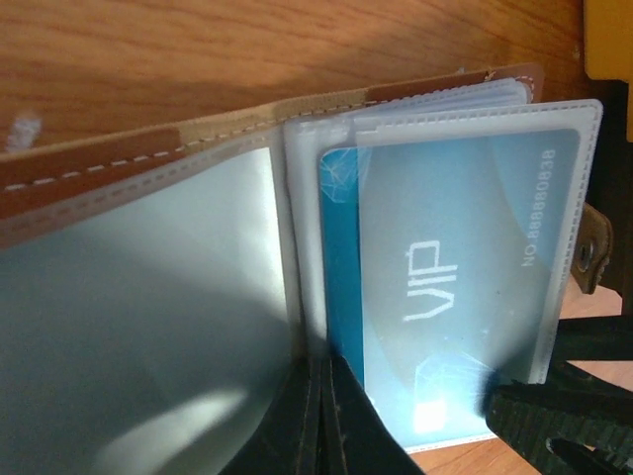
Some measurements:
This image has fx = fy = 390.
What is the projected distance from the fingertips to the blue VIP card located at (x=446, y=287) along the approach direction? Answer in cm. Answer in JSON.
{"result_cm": 0.5}
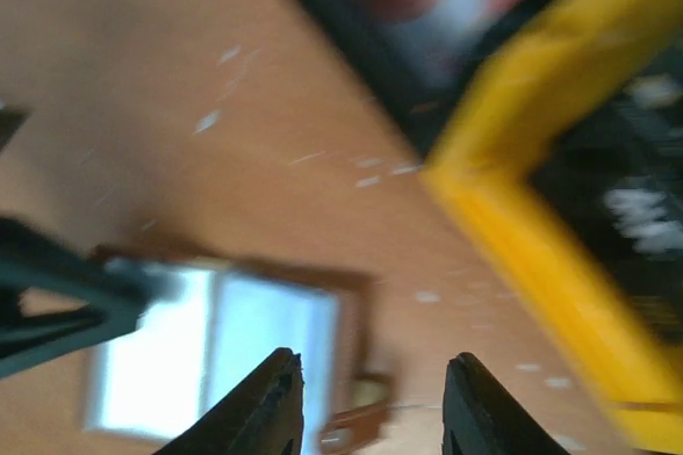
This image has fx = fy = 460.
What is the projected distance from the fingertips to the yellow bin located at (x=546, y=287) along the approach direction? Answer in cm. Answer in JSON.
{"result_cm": 5.6}
